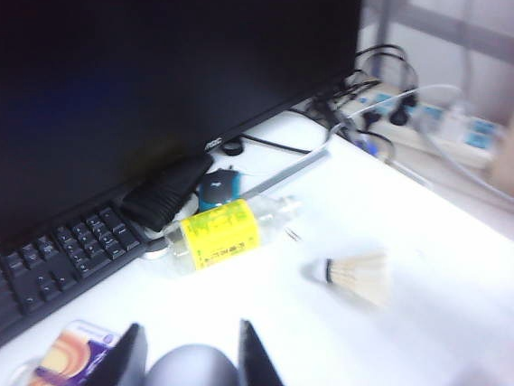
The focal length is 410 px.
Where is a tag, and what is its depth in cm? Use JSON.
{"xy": [221, 232], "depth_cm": 47.5}
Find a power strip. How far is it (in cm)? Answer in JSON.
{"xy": [472, 144], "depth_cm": 66.4}
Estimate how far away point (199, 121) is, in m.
0.502
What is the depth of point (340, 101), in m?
0.763
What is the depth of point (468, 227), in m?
0.520
